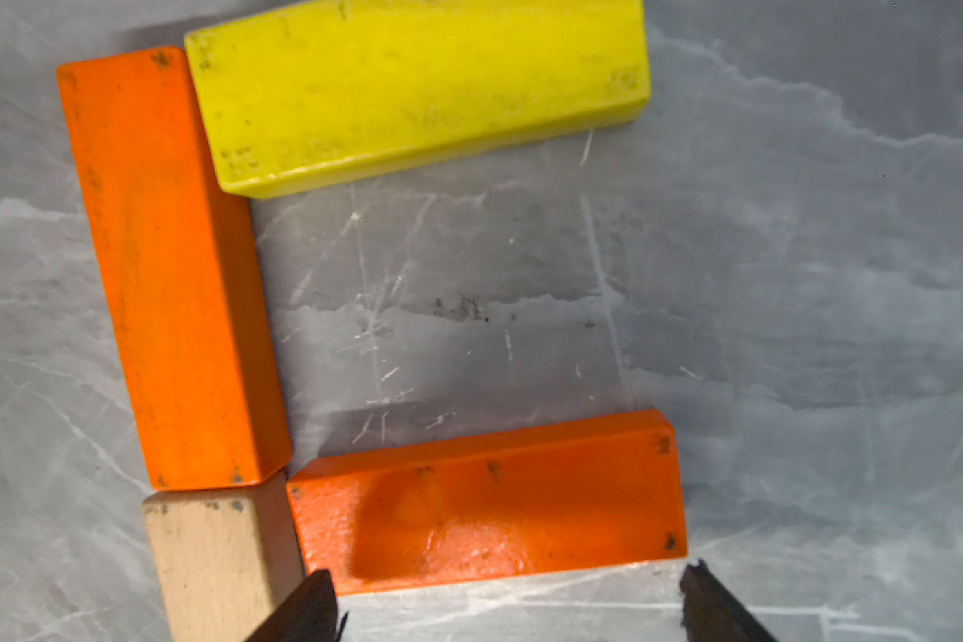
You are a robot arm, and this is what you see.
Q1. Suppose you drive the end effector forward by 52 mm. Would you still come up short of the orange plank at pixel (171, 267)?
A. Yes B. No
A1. B.

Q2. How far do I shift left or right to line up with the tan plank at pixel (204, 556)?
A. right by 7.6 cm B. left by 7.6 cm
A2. B.

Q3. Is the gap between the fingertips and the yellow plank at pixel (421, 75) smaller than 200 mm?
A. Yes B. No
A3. A.

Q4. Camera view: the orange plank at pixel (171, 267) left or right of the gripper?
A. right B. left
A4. B.

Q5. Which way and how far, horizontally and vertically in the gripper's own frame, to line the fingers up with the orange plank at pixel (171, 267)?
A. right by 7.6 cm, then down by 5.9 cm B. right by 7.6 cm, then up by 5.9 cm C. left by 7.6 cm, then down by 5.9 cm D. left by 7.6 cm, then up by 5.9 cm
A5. D.

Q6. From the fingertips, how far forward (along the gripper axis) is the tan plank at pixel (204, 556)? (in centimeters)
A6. 1.1 cm

